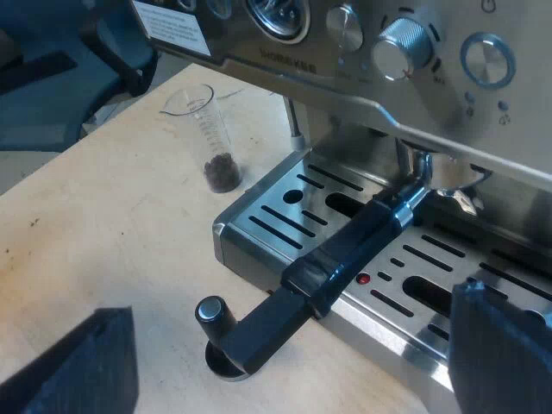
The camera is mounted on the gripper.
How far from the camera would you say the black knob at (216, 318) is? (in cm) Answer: about 39.2 cm
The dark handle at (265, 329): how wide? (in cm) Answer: about 2.3 cm
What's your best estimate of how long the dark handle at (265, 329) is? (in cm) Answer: about 4.8 cm
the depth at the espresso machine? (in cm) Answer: about 30.3 cm
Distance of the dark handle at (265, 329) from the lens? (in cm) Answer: about 26.7 cm
